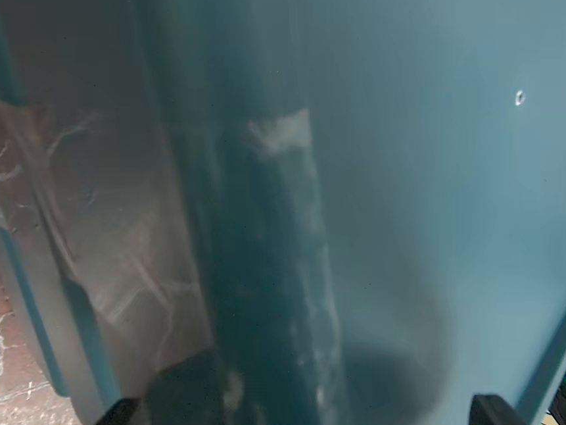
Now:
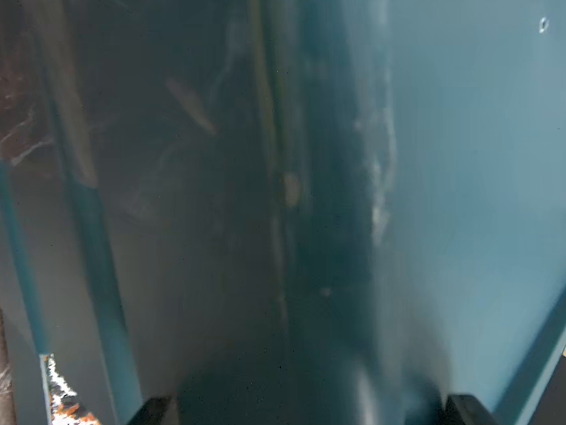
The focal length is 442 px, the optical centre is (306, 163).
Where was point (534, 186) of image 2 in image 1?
[507, 209]
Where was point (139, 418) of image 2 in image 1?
on the gripper
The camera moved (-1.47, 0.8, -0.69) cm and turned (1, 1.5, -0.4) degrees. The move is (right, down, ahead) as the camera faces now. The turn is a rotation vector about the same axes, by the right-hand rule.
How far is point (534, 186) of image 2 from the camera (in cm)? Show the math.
In image 1: (507, 209)
Lens distortion: small
With the camera's turn undone = (507, 209) rotated by (-1, -1.5, 0.4) degrees = (493, 218)
Parallax in x = 493 - 534 = -41 px
Pixels from centre = 493 - 306 = 187 px
Depth = (focal length * move right - pixels from centre * move ahead) / parallax = (442 * (-1.47) - 187 * (-0.69)) / (-41) = (-649.74 - (-129.03)) / (-41) = -520.71 / (-41) = 12.7 cm
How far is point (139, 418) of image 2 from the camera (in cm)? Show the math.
In image 1: it moves with the camera, so can't triangulate
Estimated depth ~ 8.4 cm
